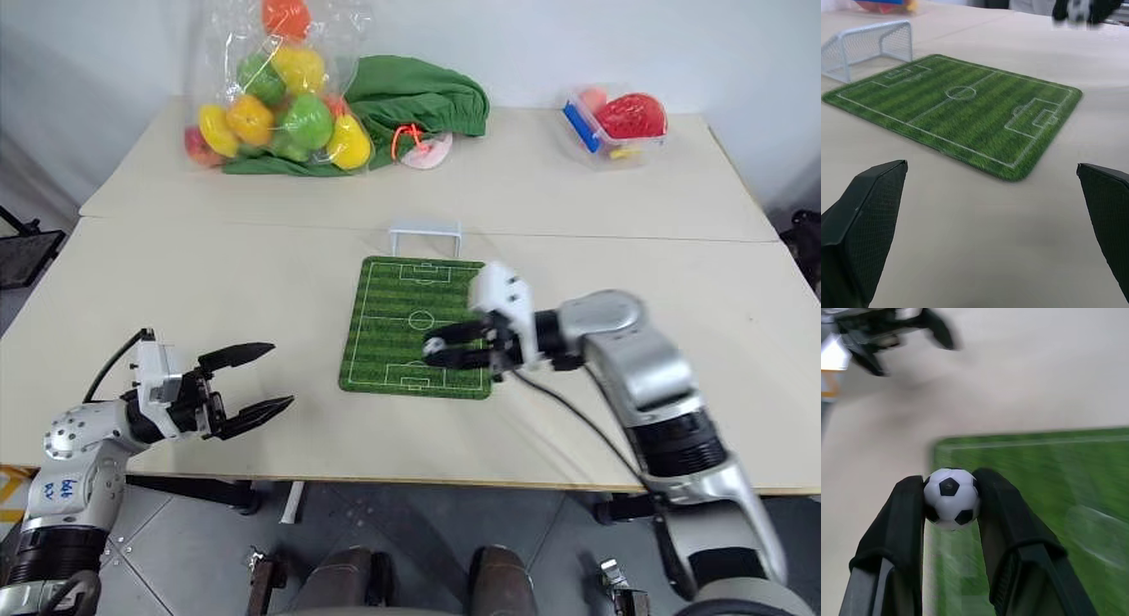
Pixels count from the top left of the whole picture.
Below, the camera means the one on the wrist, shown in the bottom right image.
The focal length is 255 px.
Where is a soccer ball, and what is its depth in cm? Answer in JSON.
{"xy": [952, 499], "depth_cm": 8.2}
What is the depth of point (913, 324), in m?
0.266
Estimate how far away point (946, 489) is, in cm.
8.3
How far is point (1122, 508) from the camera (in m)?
0.183
